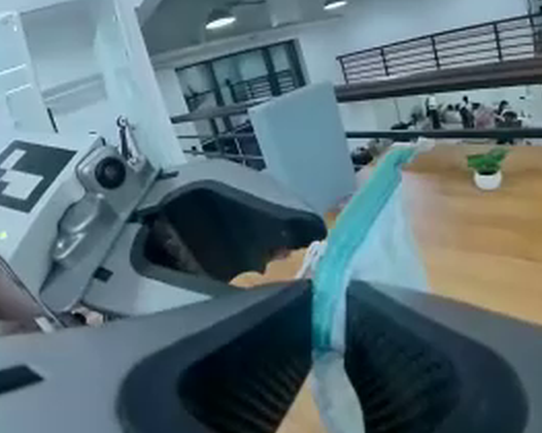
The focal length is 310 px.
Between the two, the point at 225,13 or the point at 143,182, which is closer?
the point at 143,182

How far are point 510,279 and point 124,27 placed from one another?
3.35 meters

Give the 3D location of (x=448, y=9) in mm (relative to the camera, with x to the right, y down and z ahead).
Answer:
(3530, -4065, 4662)

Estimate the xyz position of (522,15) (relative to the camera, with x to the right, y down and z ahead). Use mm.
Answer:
(4636, -3510, 3761)

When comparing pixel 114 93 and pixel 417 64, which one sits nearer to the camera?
pixel 114 93

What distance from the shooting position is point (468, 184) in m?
0.67

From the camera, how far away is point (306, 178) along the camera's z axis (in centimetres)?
75.3

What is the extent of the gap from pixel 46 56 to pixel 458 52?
7.67 m

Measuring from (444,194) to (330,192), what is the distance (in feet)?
0.95

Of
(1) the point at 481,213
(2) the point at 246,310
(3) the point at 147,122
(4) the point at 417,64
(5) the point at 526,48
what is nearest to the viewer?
(2) the point at 246,310

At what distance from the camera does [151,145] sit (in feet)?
11.13

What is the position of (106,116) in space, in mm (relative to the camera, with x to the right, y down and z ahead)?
(-2984, -1611, 5207)

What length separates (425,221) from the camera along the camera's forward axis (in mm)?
628

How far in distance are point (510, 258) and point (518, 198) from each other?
0.19 m

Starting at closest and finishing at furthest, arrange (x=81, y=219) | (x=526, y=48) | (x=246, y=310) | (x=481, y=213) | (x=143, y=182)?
(x=246, y=310) → (x=81, y=219) → (x=143, y=182) → (x=481, y=213) → (x=526, y=48)

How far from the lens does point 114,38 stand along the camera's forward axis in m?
2.82

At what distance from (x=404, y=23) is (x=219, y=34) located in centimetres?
411.1

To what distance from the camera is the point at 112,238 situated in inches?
6.73

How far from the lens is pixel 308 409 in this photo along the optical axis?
41.1 cm

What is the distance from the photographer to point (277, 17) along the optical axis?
4.93m

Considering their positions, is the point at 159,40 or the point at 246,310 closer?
the point at 246,310

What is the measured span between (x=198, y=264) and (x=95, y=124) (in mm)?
6028

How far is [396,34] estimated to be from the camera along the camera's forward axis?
5.86 m
